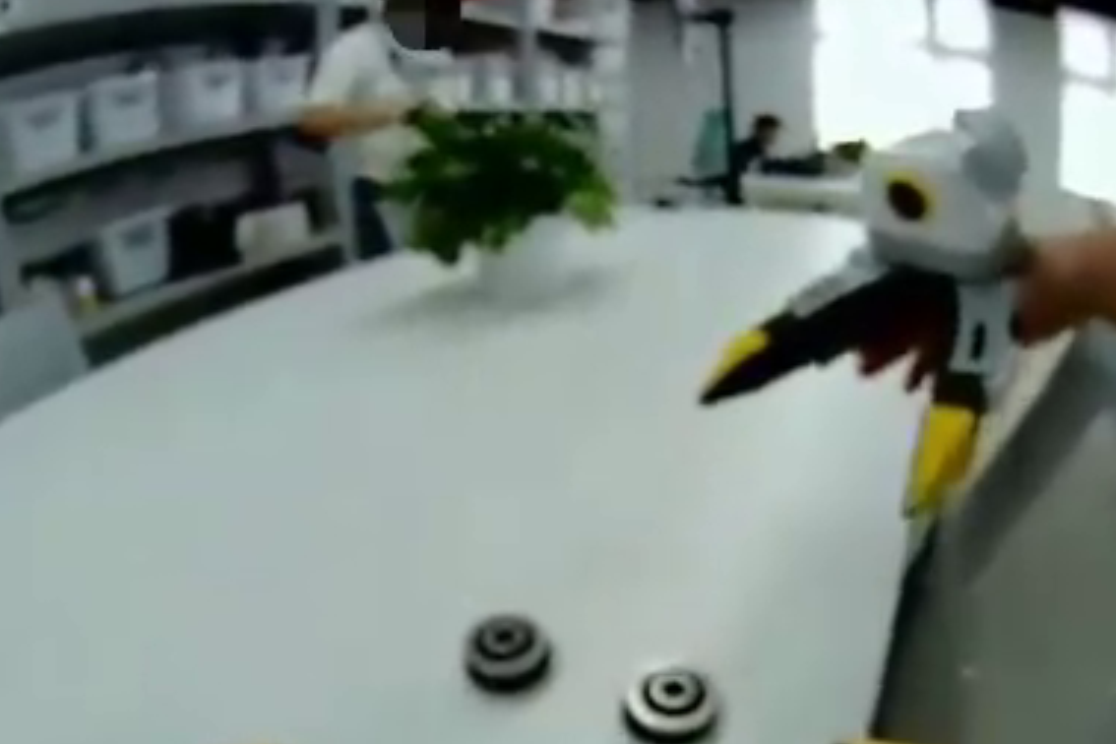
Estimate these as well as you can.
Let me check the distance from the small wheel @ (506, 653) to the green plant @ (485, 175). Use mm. 720
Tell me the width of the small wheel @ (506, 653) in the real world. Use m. 0.042
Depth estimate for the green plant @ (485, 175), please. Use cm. 80.8
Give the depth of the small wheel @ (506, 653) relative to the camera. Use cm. 29.1
